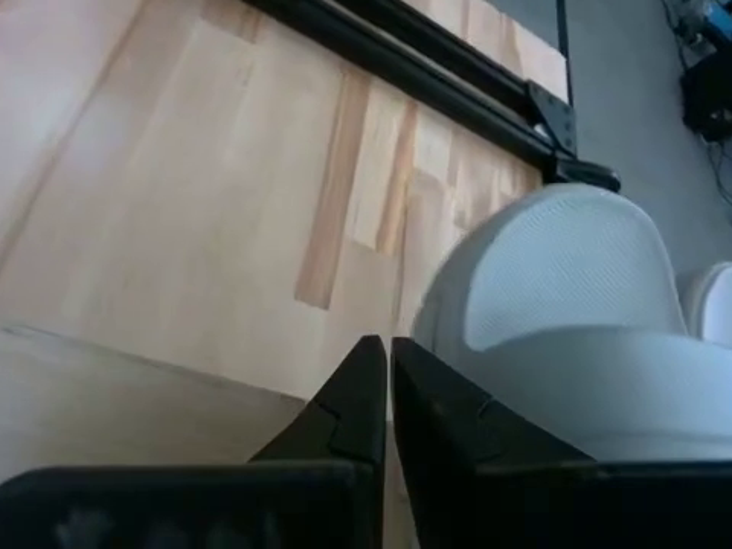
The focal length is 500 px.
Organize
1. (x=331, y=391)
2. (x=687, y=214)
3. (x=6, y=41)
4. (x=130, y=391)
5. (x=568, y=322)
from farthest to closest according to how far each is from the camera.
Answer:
(x=687, y=214), (x=6, y=41), (x=130, y=391), (x=568, y=322), (x=331, y=391)

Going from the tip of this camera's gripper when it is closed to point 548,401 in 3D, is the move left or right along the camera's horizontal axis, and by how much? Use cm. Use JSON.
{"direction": "right", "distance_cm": 3.0}

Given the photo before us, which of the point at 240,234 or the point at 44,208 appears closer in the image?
the point at 44,208

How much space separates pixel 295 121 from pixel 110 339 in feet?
0.617

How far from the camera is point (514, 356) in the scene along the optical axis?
110 millimetres

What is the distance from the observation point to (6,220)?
0.232 meters

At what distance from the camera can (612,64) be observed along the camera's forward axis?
2.742m

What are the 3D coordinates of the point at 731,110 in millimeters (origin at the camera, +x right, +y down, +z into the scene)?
(2090, -939, 2871)

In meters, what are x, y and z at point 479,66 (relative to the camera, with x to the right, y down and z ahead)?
(0.101, -0.186, 0.445)

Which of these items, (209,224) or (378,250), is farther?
(378,250)

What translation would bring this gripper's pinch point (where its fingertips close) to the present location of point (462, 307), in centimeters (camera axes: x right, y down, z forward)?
(1.6, -1.0, 1.3)

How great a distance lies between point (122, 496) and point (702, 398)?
0.115 metres

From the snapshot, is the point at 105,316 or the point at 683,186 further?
the point at 683,186

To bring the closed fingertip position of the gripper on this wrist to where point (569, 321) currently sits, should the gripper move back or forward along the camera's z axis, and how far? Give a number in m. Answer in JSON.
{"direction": "forward", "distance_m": 0.026}

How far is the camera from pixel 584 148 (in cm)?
227.7

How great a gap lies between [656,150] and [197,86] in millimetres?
2906

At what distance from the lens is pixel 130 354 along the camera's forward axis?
24.0cm

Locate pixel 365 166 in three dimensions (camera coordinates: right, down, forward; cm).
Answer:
(-0.1, -7.8, 36.1)

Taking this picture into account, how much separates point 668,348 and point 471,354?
0.043 meters

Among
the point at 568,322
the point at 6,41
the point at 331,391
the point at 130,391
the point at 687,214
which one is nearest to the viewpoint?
the point at 331,391

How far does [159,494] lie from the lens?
0.034m

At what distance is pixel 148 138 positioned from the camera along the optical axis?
28.3 centimetres

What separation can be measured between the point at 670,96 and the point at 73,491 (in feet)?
11.973

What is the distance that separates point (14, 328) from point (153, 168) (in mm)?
110

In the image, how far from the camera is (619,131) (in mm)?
2511

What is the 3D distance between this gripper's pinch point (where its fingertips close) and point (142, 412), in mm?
176

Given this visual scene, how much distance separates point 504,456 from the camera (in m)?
0.061
